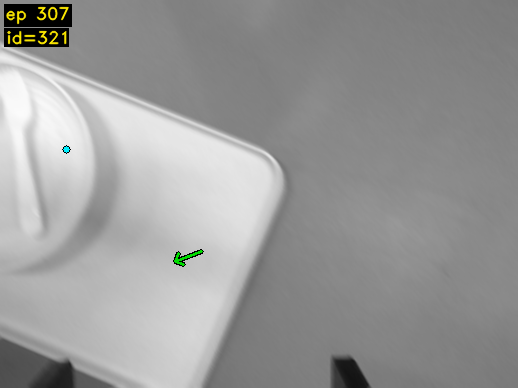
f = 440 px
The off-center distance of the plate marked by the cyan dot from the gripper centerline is 145 mm left.
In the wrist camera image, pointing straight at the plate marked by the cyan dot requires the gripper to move up.
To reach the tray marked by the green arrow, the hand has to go left.
